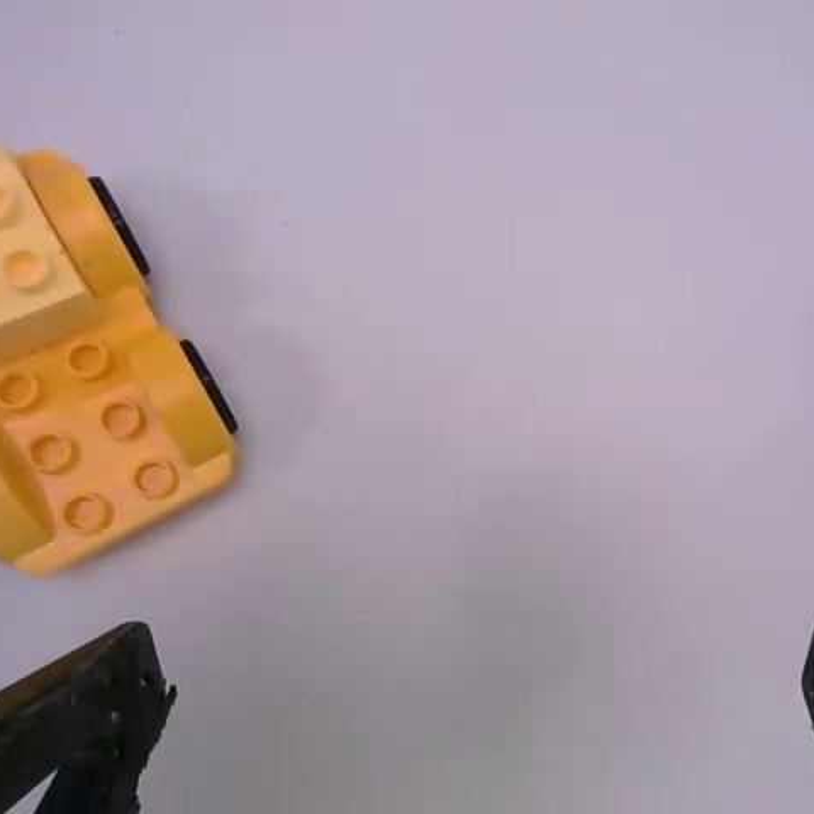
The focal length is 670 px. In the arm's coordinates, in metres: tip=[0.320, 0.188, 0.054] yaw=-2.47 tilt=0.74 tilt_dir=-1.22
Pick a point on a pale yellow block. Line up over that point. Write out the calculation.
Pale yellow block: pixel (12, 295)
Where the gripper would land: (393, 620)
Gap right in the picture: about -0.088 m
Gap up in the picture: about 0.068 m
Picture right, in the arm's axes = (cos(yaw), sin(yaw)) = (cos(-2.47), sin(-2.47)) = (-0.783, -0.622)
Picture up, in the arm's axes = (-sin(yaw), cos(yaw)) = (0.622, -0.783)
Move = gap right * picture right + gap up * picture up = -0.088 * (-0.783, -0.622) + 0.068 * (0.622, -0.783) = (0.111, 0.001) m
Target = tip + move = (0.320, 0.188) + (0.111, 0.001) = (0.431, 0.189) m
Length of the move = sqrt(0.111^2 + 0.001^2) = 0.111 m
Lined up before the move (within 0.02 m)? 0.111 >= 0.02, so no
